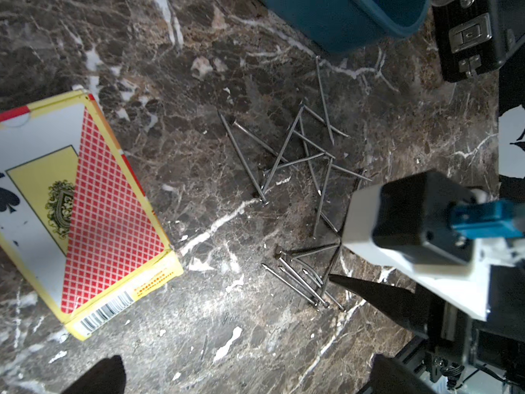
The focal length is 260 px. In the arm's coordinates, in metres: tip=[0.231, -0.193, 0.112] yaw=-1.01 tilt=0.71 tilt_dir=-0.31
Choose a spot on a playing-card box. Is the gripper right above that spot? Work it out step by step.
Playing-card box: at (34, 165)
Where the gripper would land: (171, 297)
Error right in the picture ≈ -0.069 m
Error up in the picture ≈ 0.075 m
Picture right, in the arm's axes = (cos(yaw), sin(yaw)) = (cos(-1.01), sin(-1.01)) = (0.532, -0.847)
Picture up, in the arm's axes = (-sin(yaw), cos(yaw)) = (0.847, 0.532)
Move = error right * picture right + error up * picture up = -0.069 * (0.532, -0.847) + 0.075 * (0.847, 0.532) = (0.027, 0.098) m
Goal = tip + move = (0.231, -0.193) + (0.027, 0.098) = (0.258, -0.095) m
Distance to move = sqrt(0.027^2 + 0.098^2) = 0.102 m
Lined up (within 0.02 m)? 0.102 >= 0.02, so no
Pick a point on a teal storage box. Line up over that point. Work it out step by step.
Teal storage box: at (343, 24)
Where the gripper would land: (171, 297)
Error right in the picture ≈ 0.120 m
Error up in the picture ≈ 0.188 m
Picture right, in the arm's axes = (cos(yaw), sin(yaw)) = (cos(-1.01), sin(-1.01)) = (0.532, -0.847)
Picture up, in the arm's axes = (-sin(yaw), cos(yaw)) = (0.847, 0.532)
Move = error right * picture right + error up * picture up = 0.120 * (0.532, -0.847) + 0.188 * (0.847, 0.532) = (0.223, -0.002) m
Goal = tip + move = (0.231, -0.193) + (0.223, -0.002) = (0.454, -0.195) m
Distance to move = sqrt(0.223^2 + (-0.002)^2) = 0.223 m
Lined up already (within 0.02 m)? 0.223 >= 0.02, so no
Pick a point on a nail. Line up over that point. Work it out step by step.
Nail: at (223, 120)
Where the gripper would land: (171, 297)
Error right in the picture ≈ 0.038 m
Error up in the picture ≈ 0.117 m
Picture right, in the arm's axes = (cos(yaw), sin(yaw)) = (cos(-1.01), sin(-1.01)) = (0.532, -0.847)
Picture up, in the arm's axes = (-sin(yaw), cos(yaw)) = (0.847, 0.532)
Move = error right * picture right + error up * picture up = 0.038 * (0.532, -0.847) + 0.117 * (0.847, 0.532) = (0.119, 0.030) m
Goal = tip + move = (0.231, -0.193) + (0.119, 0.030) = (0.350, -0.163) m
Distance to move = sqrt(0.119^2 + 0.030^2) = 0.123 m
Lined up already (within 0.02 m)? 0.123 >= 0.02, so no
